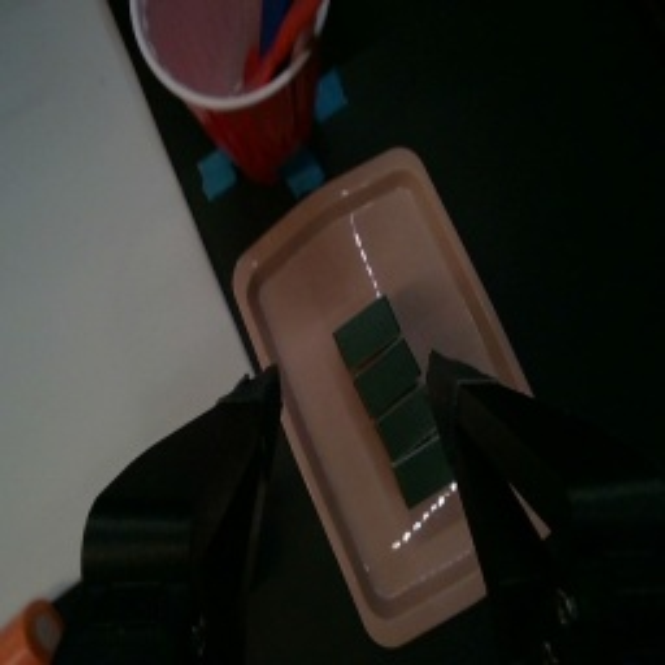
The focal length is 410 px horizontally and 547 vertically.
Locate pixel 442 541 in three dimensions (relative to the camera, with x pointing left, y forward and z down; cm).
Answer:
(-7.1, 26.7, 10.3)

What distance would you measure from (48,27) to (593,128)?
44.6 centimetres

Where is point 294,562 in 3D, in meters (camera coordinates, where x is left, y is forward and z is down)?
(0.027, 0.269, 0.114)

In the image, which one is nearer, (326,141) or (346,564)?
(346,564)

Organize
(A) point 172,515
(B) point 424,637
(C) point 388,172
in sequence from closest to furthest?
1. (A) point 172,515
2. (B) point 424,637
3. (C) point 388,172

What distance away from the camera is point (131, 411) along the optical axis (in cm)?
29.0

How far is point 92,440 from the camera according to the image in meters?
0.287

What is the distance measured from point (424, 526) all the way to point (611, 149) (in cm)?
25.2

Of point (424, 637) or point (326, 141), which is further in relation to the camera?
point (326, 141)

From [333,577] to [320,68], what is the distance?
28.4 cm

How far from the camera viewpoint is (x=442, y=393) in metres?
0.129

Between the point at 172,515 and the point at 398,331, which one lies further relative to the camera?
the point at 398,331

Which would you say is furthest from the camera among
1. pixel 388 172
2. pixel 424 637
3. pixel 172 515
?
pixel 388 172

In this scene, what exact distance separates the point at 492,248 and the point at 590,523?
0.247 metres

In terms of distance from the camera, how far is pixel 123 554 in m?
0.070

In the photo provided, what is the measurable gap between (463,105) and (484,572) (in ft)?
0.916

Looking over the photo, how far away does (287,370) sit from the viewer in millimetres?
290

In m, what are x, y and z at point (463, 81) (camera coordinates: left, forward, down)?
(-0.101, 0.316, -0.148)

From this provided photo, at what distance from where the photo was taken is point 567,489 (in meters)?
0.072

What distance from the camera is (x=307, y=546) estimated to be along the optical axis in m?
0.270

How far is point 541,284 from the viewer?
11.46 inches

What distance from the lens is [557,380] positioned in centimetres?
28.1

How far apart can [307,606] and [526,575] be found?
19.7 centimetres
